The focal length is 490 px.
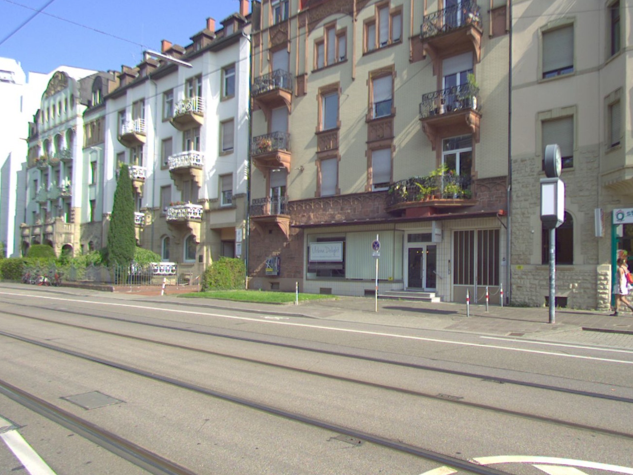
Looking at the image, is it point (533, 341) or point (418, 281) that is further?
point (418, 281)

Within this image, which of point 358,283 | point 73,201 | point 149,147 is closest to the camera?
point 358,283

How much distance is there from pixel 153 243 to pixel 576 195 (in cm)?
3025

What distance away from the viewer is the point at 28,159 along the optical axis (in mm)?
58400

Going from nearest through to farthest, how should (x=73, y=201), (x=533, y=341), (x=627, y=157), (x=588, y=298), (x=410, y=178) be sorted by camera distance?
(x=533, y=341)
(x=627, y=157)
(x=588, y=298)
(x=410, y=178)
(x=73, y=201)

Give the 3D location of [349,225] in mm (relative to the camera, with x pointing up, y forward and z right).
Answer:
(535, 24010, 1656)

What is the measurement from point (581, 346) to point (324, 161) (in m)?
17.8

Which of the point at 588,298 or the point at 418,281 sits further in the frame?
the point at 418,281

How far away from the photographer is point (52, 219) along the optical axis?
51.3m

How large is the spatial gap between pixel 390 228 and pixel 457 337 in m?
11.1

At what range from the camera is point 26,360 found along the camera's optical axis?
7.83 m

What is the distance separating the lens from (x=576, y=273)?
17.0 m

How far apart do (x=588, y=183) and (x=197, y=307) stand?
16.0 metres

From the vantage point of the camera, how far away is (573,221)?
17.3 meters

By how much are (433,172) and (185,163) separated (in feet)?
66.0

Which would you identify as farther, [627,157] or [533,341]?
[627,157]

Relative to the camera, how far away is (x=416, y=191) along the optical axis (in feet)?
72.1

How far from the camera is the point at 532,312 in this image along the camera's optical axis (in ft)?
53.7

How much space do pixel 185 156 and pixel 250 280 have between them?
31.9 feet

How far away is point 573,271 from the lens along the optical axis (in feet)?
56.1

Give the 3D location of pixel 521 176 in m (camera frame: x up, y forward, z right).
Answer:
(2.35, 18.75, 8.07)

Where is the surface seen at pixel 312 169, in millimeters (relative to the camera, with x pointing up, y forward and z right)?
(3575, 26718, -160)

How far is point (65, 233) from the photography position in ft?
154
